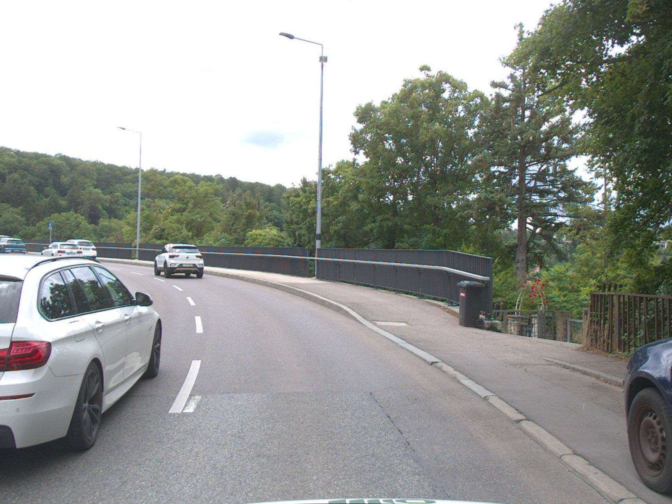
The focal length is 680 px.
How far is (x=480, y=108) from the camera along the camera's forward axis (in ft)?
91.4

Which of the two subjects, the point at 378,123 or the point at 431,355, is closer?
the point at 431,355

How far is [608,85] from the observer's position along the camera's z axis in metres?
8.74

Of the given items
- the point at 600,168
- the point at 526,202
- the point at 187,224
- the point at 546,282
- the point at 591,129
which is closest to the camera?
the point at 591,129

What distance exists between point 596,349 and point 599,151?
369 centimetres

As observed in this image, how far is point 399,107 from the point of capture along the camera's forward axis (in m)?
29.0

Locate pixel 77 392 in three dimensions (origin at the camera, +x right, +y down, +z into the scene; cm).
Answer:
(-188, 97, 497)

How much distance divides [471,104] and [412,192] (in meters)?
4.34

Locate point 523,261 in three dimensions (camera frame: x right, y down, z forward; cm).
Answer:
(723, 35, 2607)

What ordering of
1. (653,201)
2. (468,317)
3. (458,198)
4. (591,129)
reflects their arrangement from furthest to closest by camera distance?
(458,198)
(468,317)
(653,201)
(591,129)

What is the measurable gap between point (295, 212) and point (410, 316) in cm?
2649

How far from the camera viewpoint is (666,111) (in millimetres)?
7859

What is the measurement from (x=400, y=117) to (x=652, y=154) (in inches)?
895

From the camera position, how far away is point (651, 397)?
14.0ft

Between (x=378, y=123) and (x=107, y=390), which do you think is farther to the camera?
(x=378, y=123)

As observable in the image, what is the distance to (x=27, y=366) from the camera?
13.8ft

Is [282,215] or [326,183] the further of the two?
[282,215]

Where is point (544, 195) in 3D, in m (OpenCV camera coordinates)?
(8.60, -2.20, 27.77)

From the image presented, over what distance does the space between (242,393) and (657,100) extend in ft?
17.7

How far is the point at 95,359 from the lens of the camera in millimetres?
5368

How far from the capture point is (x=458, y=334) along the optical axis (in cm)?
1276

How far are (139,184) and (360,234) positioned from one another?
38632mm

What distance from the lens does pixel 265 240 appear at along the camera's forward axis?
45.4m
